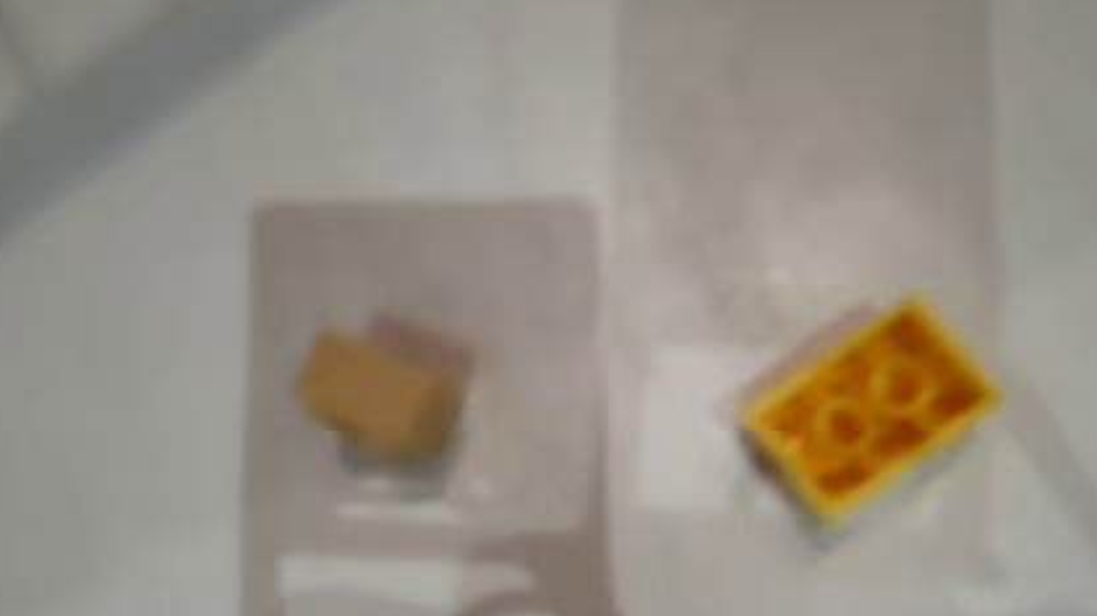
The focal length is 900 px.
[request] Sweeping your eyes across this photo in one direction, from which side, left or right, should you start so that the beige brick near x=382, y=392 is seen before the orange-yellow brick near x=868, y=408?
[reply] left
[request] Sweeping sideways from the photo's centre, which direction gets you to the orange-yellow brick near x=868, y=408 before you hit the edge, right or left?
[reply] right
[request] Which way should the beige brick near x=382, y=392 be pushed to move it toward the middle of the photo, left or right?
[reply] right
